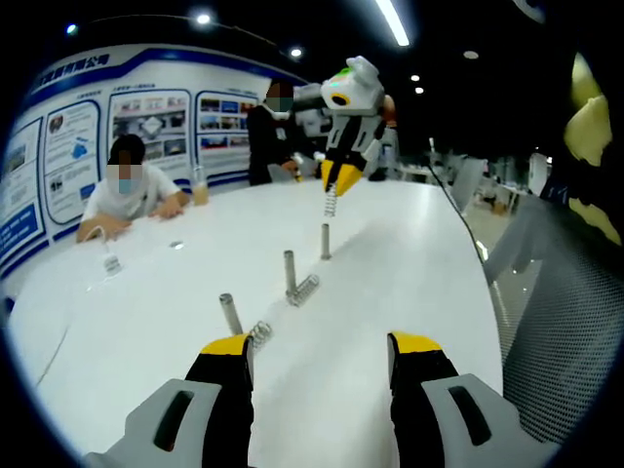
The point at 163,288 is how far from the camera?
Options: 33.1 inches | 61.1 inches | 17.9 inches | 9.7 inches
9.7 inches
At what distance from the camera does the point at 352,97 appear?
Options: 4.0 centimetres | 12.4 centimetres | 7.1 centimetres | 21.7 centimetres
21.7 centimetres
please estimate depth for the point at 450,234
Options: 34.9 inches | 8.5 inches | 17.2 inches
17.2 inches
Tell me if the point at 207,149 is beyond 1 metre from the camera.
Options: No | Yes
Yes
